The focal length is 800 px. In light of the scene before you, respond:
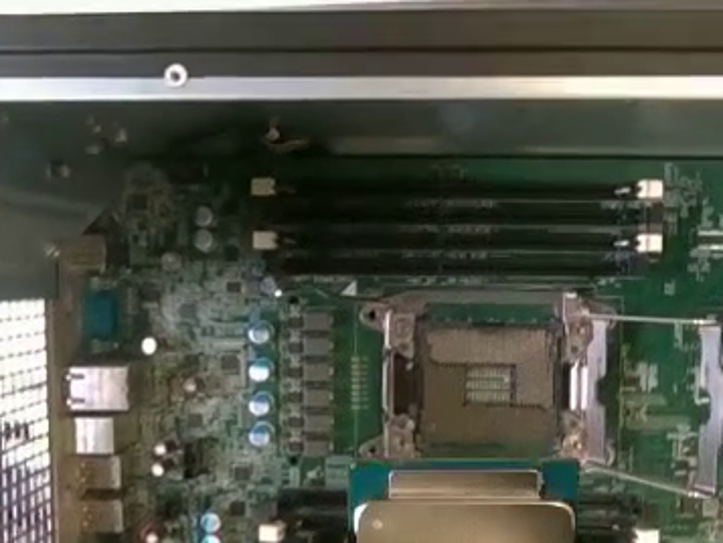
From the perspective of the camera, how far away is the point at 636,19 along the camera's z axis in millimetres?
167

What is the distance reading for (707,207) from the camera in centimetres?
32.4

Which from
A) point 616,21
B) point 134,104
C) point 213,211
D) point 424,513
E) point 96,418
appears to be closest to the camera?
point 424,513

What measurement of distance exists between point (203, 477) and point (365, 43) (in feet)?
0.718

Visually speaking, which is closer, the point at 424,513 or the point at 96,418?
the point at 424,513

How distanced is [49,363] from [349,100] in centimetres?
18.3

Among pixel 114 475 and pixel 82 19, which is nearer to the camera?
pixel 82 19

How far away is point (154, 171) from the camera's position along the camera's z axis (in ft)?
1.110

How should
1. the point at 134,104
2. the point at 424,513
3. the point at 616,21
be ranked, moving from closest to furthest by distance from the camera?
1. the point at 424,513
2. the point at 616,21
3. the point at 134,104

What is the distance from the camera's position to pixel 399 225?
33.0 centimetres

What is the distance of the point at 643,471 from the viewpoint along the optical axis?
324 mm

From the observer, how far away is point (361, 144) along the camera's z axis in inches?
12.94

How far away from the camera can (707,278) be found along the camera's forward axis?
324 mm

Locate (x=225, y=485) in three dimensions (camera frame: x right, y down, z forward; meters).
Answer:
(-0.057, 0.090, 0.334)

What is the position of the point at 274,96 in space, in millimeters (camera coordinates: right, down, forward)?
(-19, -39, 181)

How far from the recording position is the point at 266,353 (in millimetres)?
334

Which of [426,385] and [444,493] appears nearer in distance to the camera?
[444,493]

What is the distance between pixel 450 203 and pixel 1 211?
0.563 ft

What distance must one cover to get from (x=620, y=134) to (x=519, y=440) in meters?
0.133

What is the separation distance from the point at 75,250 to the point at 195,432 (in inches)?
3.49

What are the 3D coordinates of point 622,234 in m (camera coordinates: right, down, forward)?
(0.106, -0.015, 0.321)

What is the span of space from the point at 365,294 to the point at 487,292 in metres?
0.050

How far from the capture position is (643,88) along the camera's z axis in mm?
174
